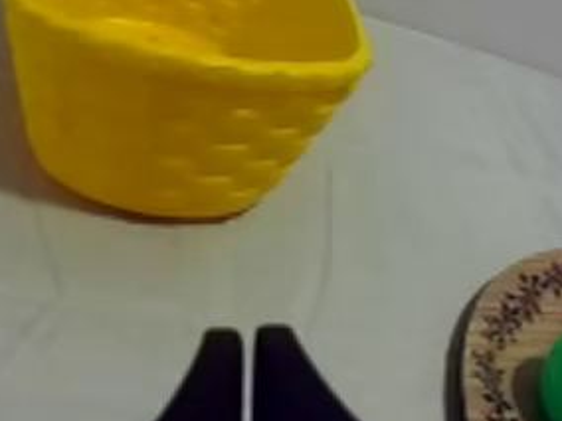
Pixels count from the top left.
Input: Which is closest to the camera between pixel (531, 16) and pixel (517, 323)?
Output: Pixel (517, 323).
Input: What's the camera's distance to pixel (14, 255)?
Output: 373 millimeters.
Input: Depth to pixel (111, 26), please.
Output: 535 millimeters.
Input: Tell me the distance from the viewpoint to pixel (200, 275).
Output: 407 millimeters.
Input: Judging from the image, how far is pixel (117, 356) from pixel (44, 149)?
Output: 124 millimeters.
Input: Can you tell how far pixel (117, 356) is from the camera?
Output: 346 millimeters.
